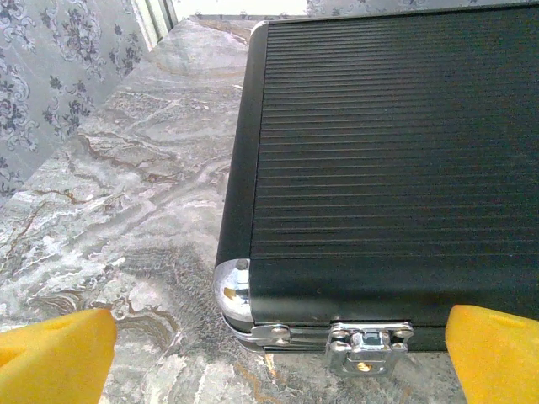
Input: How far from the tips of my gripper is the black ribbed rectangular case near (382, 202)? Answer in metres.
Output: 0.059 metres.
